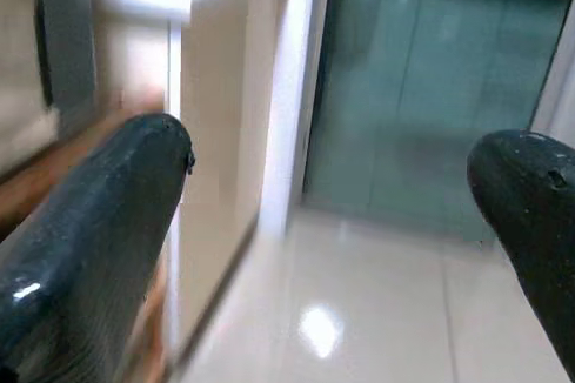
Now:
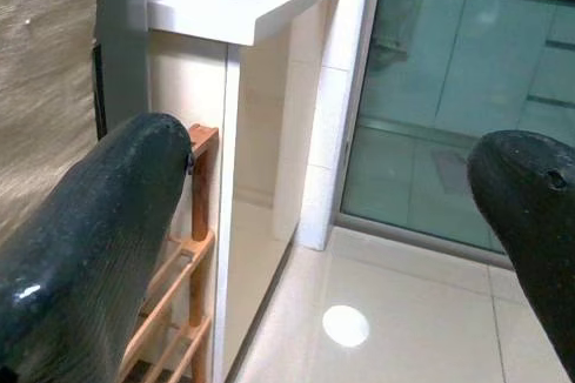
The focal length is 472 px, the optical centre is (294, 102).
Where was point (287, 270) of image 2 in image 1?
[247, 255]
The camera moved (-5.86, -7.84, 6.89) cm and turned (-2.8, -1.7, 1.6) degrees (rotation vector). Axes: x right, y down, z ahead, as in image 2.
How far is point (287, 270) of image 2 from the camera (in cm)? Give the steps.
In image 1: (247, 255)
Lens distortion: small
Without the rotation = (247, 255) rotated by (2.8, 1.7, -1.6) degrees = (266, 231)
Parallax in y = 231 - 270 = -39 px
Pixels from centre = 231 - 102 = 129 px
Depth = (focal length * move down - pixels from centre * move ahead) / parallax = (472 * (-7.84) - 129 * 6.89) / (-39) = (-3700.48 - 888.81) / (-39) = -4589.29 / (-39) = 117.7 cm
